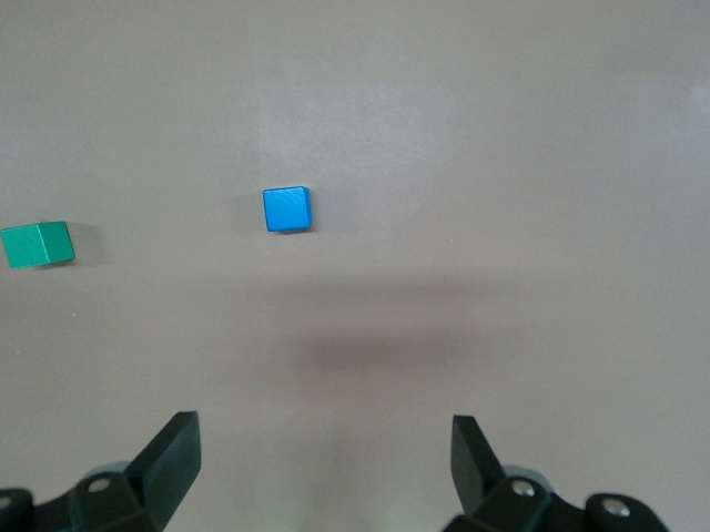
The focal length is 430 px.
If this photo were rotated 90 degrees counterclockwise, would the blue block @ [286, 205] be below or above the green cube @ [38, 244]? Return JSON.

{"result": "above"}

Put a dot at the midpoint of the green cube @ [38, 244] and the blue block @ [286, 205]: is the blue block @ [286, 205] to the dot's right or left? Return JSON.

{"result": "right"}

